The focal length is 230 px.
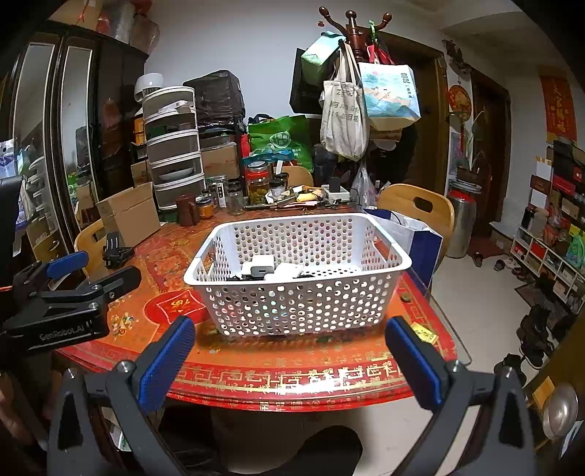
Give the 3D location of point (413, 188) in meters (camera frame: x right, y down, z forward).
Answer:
(0.503, -0.259, 0.786)

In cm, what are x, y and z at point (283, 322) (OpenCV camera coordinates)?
(-0.9, 10.2, 31.6)

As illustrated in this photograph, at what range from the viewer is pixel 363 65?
2.424ft

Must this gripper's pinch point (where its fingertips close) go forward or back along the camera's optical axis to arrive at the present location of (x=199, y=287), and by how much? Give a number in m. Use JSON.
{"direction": "forward", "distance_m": 0.148}

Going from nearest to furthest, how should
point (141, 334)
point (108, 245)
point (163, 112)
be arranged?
1. point (141, 334)
2. point (108, 245)
3. point (163, 112)

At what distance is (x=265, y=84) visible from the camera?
4.494 feet

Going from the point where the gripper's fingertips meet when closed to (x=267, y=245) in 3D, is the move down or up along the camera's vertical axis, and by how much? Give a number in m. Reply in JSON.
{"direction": "up", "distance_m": 0.051}

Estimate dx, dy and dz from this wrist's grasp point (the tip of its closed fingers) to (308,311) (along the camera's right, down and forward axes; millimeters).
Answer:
(25, 45, 169)

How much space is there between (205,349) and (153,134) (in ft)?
2.996

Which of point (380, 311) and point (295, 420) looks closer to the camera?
point (380, 311)

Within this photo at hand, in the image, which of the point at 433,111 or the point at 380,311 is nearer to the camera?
the point at 380,311

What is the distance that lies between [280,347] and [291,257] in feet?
0.681

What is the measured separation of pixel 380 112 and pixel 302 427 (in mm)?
1405

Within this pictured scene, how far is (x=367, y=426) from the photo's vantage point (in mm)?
711

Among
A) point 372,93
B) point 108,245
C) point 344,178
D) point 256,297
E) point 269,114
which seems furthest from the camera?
point 269,114

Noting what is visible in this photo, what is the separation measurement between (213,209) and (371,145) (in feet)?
2.944

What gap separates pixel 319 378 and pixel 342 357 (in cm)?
4.9

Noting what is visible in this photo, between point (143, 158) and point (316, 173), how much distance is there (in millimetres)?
1223

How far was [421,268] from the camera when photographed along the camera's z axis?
70.8 cm

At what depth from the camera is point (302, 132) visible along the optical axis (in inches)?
51.25

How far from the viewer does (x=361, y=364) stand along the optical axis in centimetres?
28.7

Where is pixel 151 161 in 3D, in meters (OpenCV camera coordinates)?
(-0.609, -0.397, 0.797)

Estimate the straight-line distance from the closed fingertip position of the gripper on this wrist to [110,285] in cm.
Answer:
13.0

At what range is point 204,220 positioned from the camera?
869 millimetres

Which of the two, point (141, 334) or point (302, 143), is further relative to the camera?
point (302, 143)

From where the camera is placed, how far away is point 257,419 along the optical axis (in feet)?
2.600

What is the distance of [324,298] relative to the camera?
285mm
